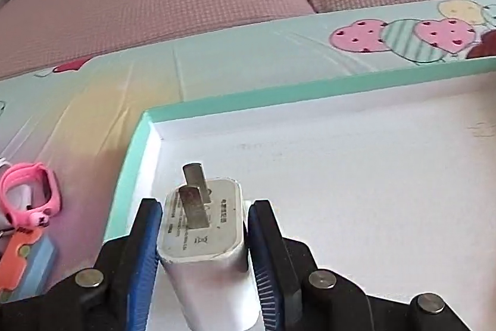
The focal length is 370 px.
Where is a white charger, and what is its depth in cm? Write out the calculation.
Location: (202, 245)
Edge pixels: (159, 257), (245, 242)
Size in pixels = sqrt((245 - 159)^2 + (257 - 242)^2) = 87 px
Real size: about 2.4 cm
Depth = focal length * real size / size in pixels = 370 * 2.4 / 87 = 10.2 cm
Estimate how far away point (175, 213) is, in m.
0.109
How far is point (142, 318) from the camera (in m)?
0.078
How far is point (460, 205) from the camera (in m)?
0.169
